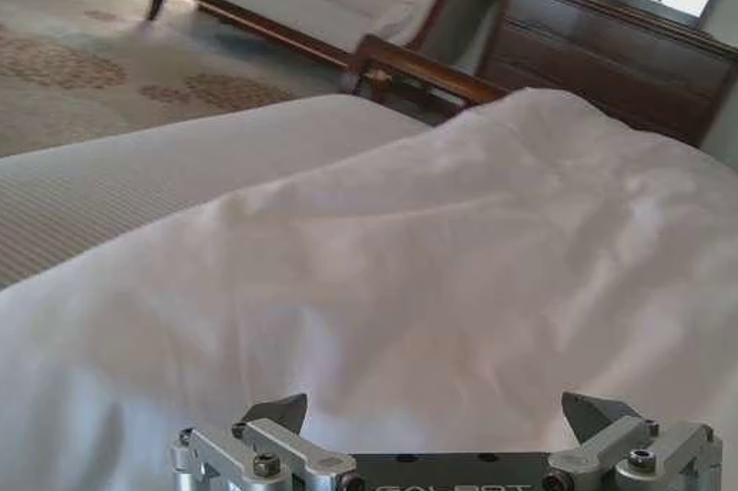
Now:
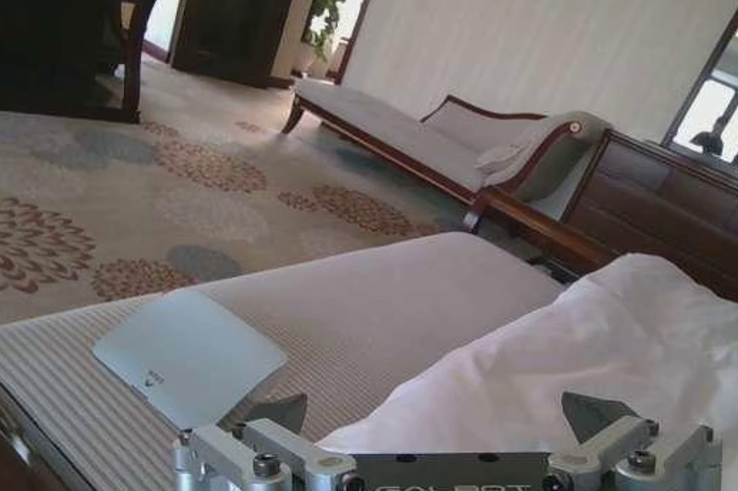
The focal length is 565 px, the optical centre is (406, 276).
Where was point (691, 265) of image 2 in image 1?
[611, 115]
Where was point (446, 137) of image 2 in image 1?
[338, 5]
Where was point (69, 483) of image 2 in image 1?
out of view
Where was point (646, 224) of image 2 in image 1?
[561, 75]
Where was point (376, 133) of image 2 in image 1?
[254, 6]
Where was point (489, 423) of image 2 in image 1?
[209, 288]
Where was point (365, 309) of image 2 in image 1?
[183, 184]
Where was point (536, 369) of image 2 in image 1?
[354, 208]
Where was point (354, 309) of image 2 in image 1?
[165, 185]
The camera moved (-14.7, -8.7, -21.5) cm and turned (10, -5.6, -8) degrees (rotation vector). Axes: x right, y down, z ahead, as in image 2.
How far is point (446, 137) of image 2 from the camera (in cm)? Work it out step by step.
In image 1: (338, 5)
Lens distortion: small
Corrected for the turn = (338, 5) rotated by (-10, 5.6, 8) degrees = (425, 116)
Shift in x = 425 - 446 = -21 px
Pixels from centre = 425 - 406 = 19 px
Depth = (focal length · move right - pixels from centre · move ahead) / shift = (565 · (-14.7) - 19 · (-21.5)) / (-21) = (-8305.5 - (-408.5)) / (-21) = -7897 / (-21) = 376.0 cm
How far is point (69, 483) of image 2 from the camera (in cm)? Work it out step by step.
In image 1: out of view, so can't triangulate
Depth ≈ 37.9 cm
